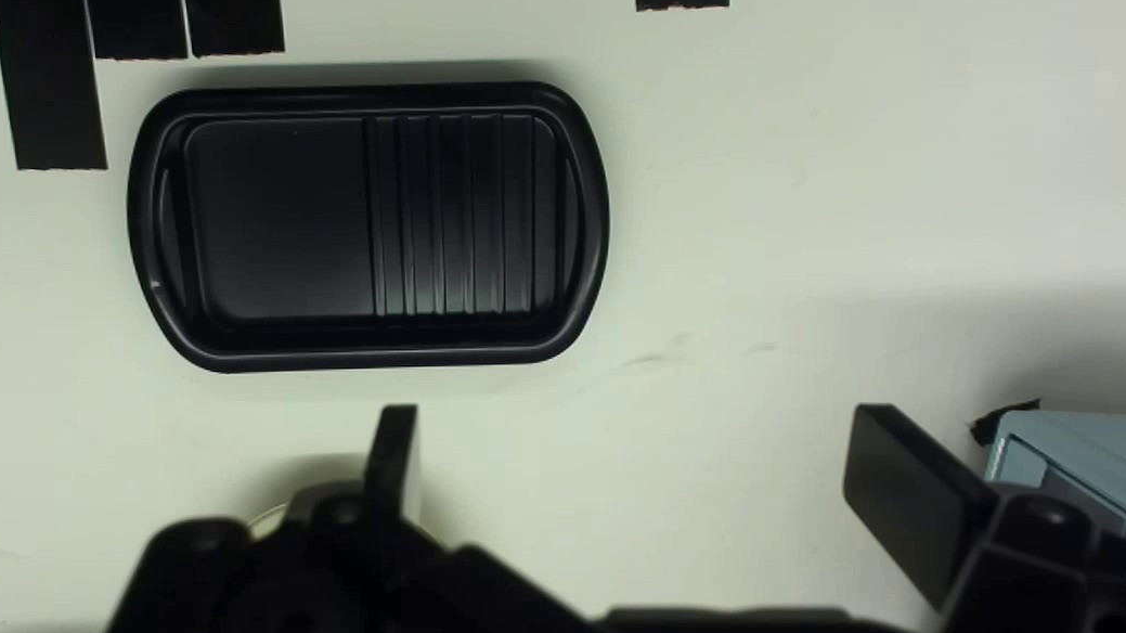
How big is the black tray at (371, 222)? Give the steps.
Real span ≈ 25.5 cm
Edge pixels: (130, 233), (607, 222)
Apparent span = √((607 − 130)² + (233 − 222)²) = 477 px
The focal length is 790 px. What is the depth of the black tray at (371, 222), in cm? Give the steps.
Depth = focal length × real span / apparent span = 790 × 25.5 / 477 = 42.2 cm
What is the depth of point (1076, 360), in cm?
48.4
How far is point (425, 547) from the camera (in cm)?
10.7
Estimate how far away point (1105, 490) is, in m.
0.38
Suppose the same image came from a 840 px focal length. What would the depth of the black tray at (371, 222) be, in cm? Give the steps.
Depth = focal length × real span / apparent span = 840 × 25.5 / 477 = 44.9 cm
